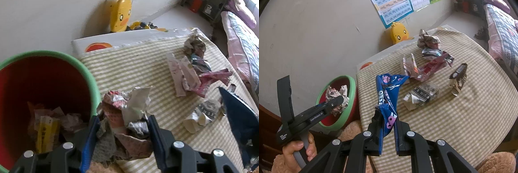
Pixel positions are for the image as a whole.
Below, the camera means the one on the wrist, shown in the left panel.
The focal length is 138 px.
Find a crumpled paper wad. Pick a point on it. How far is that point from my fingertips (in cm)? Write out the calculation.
Where the fingertips would meet: at (123, 120), depth ≈ 13.1 cm
Crumpled paper wad: at (127, 118), depth ≈ 9.5 cm
Forward = object depth − fingertip depth = 9.5 − 13.1 = -3.6 cm
Right of the fingertips ≈ 0.2 cm
Down from the fingertips ≈ -1.0 cm
Total distance = √(forward² + right² + down²) = √((-3.6)² + 0.2² + (-1.0)²) = 3.7 cm
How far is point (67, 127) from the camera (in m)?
0.311
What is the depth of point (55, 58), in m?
0.244
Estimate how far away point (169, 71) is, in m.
0.323
